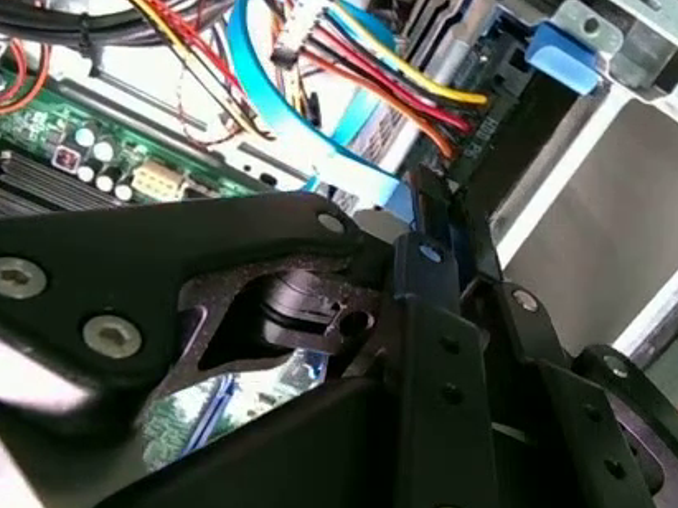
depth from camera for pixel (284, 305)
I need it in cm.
10.9
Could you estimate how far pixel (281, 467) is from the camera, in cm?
7.2
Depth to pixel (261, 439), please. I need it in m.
0.075
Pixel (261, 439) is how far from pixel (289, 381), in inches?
12.0
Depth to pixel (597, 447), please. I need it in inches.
3.3
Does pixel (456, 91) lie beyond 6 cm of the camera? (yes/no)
Yes.
